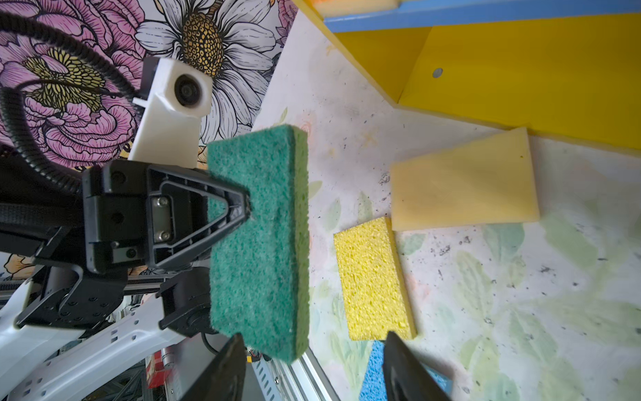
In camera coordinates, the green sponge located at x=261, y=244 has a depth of 12.4cm.
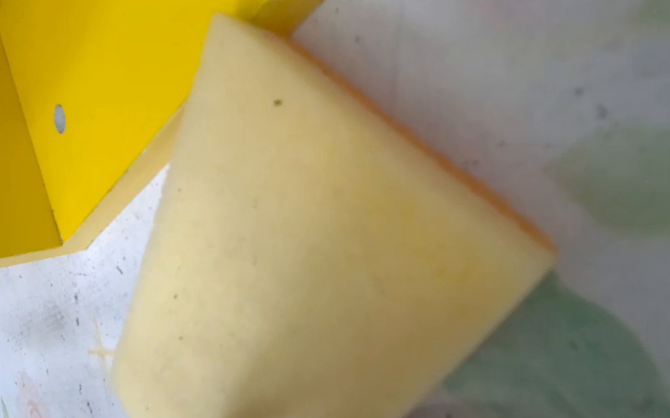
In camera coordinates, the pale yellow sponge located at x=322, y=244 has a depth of 7.0cm.
